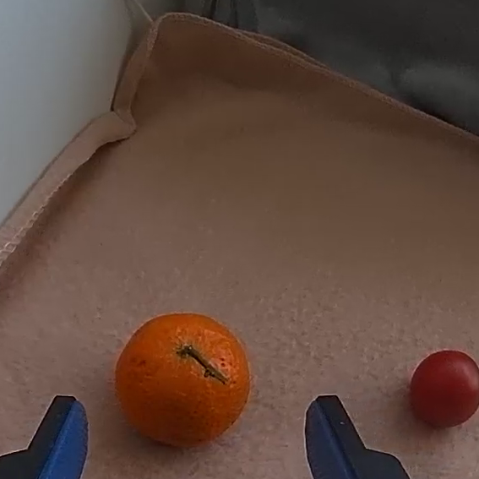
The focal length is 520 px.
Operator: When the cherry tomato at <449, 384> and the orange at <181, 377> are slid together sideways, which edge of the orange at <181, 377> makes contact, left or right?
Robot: Right.
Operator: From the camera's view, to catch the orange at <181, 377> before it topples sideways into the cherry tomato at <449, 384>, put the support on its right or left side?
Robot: Right.
